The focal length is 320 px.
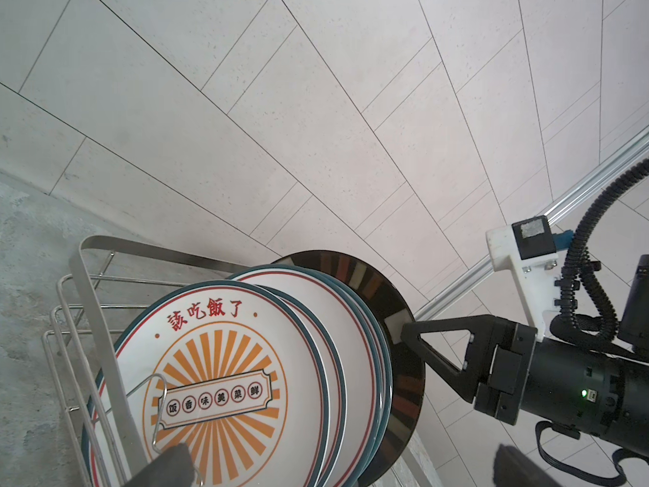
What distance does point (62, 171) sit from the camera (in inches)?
16.06

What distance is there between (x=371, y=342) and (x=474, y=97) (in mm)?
462

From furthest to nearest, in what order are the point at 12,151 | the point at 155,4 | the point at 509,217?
the point at 509,217 > the point at 12,151 > the point at 155,4

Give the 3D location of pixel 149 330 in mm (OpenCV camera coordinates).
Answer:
(-138, 65, 256)

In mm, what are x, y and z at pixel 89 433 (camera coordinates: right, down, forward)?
(-166, 125, 223)

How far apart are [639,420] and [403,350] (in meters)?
0.172

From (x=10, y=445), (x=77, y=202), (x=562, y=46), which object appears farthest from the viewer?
(x=562, y=46)

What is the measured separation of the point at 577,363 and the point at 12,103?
561 millimetres

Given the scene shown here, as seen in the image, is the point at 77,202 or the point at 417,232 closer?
the point at 77,202

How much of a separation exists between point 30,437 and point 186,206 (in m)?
0.316

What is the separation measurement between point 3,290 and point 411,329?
35.3cm

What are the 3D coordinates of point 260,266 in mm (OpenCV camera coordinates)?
(-59, 22, 299)

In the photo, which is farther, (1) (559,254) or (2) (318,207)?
(2) (318,207)

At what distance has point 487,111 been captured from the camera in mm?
567

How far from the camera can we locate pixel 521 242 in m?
0.250

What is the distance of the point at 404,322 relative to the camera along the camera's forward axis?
302 millimetres

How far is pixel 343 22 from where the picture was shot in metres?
0.417

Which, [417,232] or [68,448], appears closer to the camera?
[68,448]

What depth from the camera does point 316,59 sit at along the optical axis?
0.432 m

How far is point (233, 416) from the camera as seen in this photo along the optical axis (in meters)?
0.226

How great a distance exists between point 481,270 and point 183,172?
742 mm

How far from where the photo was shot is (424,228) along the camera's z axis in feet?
2.288

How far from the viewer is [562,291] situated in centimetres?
23.3
